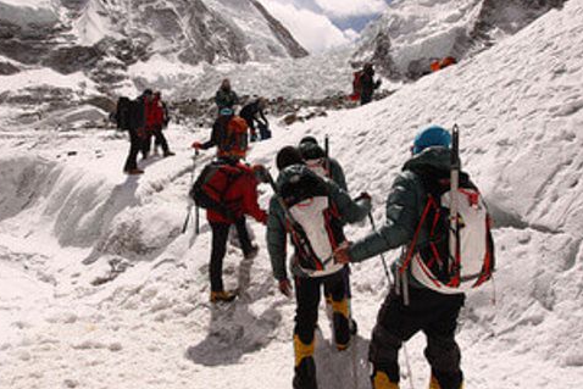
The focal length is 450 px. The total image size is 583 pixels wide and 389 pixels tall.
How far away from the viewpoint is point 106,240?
8.45 metres

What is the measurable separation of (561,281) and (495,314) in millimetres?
701

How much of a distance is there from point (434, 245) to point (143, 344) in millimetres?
3727

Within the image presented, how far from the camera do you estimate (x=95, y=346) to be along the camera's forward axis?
203 inches

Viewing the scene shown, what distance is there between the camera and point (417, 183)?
305cm

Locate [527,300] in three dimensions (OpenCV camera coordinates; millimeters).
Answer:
(2335, 1042, 4655)

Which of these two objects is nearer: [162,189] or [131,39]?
[162,189]

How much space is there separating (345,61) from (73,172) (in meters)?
38.0

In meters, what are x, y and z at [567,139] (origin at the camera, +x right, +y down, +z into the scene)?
(3.47, -0.70, 5.79)

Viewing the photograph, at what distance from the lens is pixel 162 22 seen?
64.8m

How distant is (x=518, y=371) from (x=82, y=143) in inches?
537

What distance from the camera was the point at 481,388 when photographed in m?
4.05

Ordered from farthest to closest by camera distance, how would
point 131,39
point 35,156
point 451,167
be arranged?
point 131,39, point 35,156, point 451,167

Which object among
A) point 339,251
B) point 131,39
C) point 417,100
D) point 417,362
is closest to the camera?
point 339,251

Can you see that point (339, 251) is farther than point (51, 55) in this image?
No

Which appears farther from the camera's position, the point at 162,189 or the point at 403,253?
the point at 162,189

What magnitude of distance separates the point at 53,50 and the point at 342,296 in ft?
196

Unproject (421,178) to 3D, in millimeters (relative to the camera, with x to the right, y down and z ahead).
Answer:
(869, -113, 3076)

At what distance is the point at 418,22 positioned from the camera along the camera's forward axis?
46978 mm

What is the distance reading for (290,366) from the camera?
15.0 ft

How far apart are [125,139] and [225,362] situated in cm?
1172

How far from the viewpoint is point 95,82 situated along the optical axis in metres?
52.1

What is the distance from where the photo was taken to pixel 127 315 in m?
5.98
